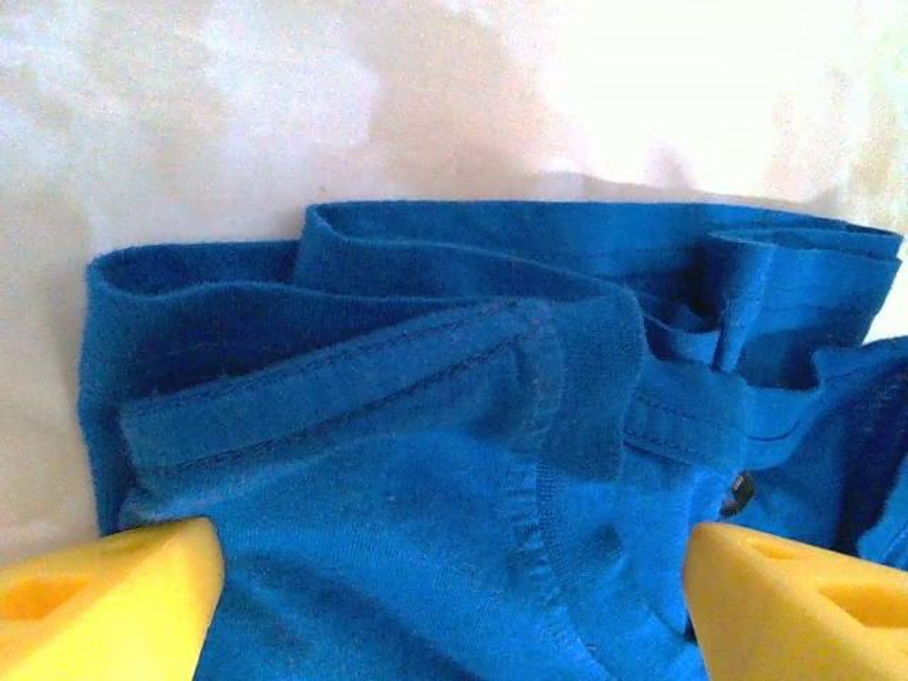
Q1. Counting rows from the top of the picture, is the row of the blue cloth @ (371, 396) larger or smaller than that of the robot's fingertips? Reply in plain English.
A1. The row number is smaller for the blue cloth @ (371, 396).

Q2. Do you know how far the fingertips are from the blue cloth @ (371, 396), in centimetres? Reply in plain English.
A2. The gap between the jaw tips and the blue cloth @ (371, 396) is about 3.0 centimetres.

